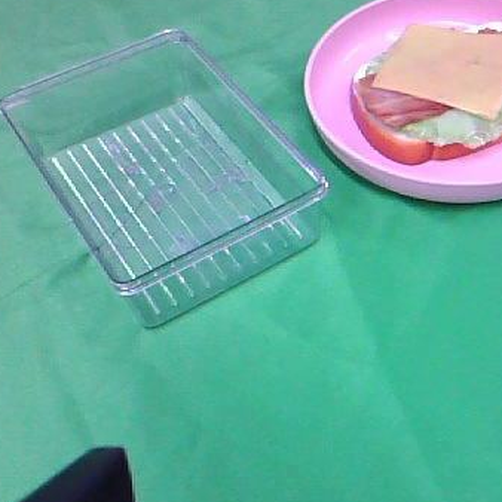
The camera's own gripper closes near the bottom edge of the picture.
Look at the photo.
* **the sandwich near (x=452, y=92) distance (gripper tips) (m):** 0.415
